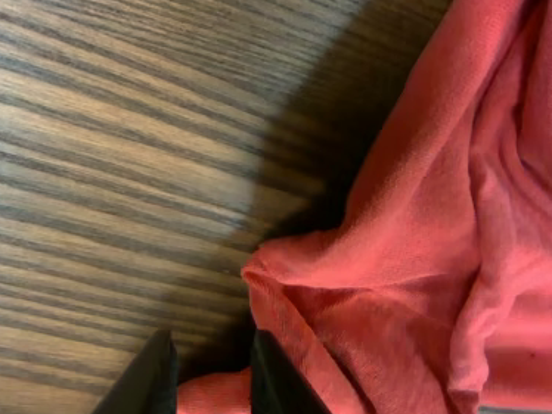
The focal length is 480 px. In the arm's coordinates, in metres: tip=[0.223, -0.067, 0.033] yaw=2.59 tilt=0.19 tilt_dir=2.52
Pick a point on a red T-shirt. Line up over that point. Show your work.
Red T-shirt: at (490, 290)
Spot straight below the gripper: (182, 225)
Error right in the image ~ 0.090 m
Error up in the image ~ -0.020 m
Image right, in the arm's axes = (cos(yaw), sin(yaw)) = (cos(2.59), sin(2.59)) = (-0.852, 0.524)
Image up, in the arm's axes = (-sin(yaw), cos(yaw)) = (-0.524, -0.852)
Move = error right * image right + error up * image up = 0.090 * (-0.852, 0.524) + (-0.020) * (-0.524, -0.852) = (-0.066, 0.064) m
Goal = tip + move = (0.223, -0.067) + (-0.066, 0.064) = (0.157, -0.003) m
Length of the move = sqrt((-0.066)**2 + 0.064**2) = 0.092 m
Already lined up (within 0.02 m)? 0.092 >= 0.02, so no
